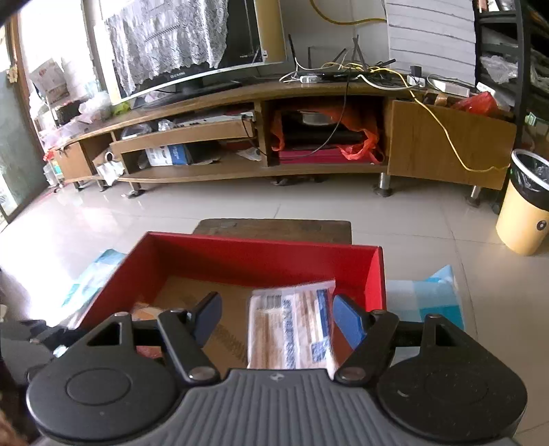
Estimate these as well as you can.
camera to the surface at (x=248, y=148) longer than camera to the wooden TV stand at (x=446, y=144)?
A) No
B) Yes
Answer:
B)
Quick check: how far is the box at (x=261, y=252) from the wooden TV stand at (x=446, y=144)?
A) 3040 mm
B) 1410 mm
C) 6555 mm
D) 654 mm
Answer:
D)
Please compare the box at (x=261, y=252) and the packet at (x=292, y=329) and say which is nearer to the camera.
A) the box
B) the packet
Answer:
B)
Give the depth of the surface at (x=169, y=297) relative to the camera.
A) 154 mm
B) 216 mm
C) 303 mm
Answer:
C)
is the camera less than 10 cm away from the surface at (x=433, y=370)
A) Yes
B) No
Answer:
A)
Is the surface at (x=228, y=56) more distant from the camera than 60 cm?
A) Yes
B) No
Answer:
A)
